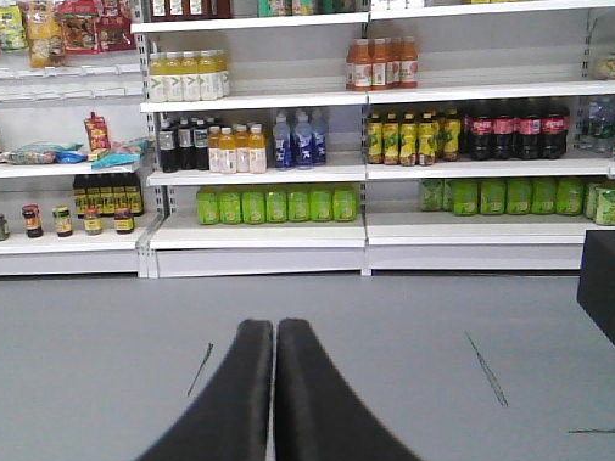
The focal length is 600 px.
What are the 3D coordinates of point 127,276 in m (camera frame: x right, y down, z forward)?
(-0.757, 0.195, 2.504)

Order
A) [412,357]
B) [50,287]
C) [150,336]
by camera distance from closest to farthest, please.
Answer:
1. [412,357]
2. [150,336]
3. [50,287]

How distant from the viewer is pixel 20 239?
2.544m

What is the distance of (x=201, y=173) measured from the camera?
8.064 feet

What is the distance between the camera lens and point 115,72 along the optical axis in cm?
258.5

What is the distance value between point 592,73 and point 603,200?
0.523 m

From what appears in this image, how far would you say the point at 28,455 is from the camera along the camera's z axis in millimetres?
1493

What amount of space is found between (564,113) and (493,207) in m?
0.452

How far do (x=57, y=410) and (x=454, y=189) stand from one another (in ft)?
5.651

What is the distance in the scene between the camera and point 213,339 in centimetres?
200.3

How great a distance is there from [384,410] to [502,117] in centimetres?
131.7

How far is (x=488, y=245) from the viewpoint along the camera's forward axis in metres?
2.391

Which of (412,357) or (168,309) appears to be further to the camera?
(168,309)

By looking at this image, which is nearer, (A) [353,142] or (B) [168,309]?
(B) [168,309]

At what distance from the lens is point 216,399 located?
0.086 metres

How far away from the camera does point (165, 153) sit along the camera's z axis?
2.453 meters

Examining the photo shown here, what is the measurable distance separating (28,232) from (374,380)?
5.375ft

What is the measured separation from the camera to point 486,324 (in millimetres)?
2062

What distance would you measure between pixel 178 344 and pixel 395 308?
77.1cm

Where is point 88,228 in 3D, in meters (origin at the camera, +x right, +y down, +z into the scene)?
(-0.938, -0.010, 2.540)

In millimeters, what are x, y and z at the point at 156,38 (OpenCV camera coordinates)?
(-637, -812, 2499)

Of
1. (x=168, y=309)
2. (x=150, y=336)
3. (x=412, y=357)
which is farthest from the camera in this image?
(x=168, y=309)

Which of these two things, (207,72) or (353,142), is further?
(353,142)
